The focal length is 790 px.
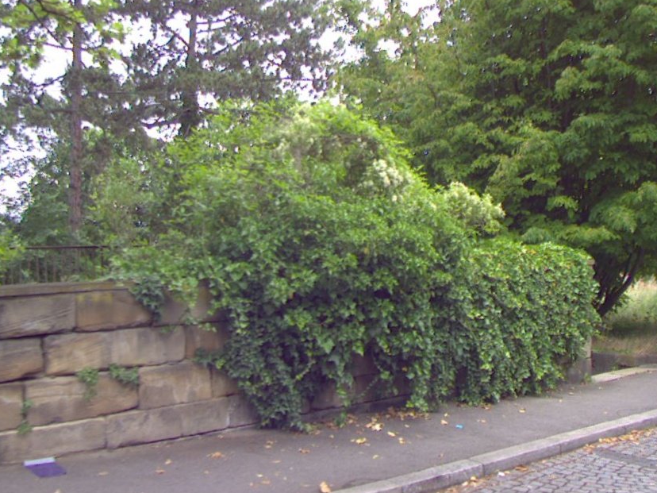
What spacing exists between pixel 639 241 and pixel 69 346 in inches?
415

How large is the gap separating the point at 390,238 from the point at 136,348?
2.50 meters

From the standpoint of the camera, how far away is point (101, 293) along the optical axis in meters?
5.27

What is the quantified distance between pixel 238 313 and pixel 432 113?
30.1 ft

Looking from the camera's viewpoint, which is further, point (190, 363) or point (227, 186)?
point (227, 186)

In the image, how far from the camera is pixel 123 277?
212 inches

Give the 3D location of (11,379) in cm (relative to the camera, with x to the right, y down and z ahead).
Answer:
(-202, 82, 482)

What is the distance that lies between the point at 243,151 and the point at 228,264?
76.4 inches

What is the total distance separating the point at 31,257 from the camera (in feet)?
93.9

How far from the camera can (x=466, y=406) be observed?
7639 millimetres

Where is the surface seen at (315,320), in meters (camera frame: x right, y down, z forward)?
(-0.11, 0.57, 6.29)

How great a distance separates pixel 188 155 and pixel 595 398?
4905 mm

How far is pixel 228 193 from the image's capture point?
647 centimetres

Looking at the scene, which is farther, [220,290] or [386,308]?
[386,308]

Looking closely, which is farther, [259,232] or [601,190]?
[601,190]

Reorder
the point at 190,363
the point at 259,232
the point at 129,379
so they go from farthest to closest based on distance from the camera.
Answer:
the point at 259,232 > the point at 190,363 > the point at 129,379

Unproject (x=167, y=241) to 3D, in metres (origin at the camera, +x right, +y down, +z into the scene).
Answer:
(-1.46, -0.04, 7.03)

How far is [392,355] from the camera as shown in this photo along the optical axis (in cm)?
700

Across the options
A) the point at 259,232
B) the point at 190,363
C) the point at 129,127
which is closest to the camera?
the point at 190,363

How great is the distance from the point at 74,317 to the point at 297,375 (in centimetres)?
192

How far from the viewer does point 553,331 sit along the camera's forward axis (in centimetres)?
884

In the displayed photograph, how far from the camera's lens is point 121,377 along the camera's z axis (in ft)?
17.6

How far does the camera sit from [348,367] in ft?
22.7
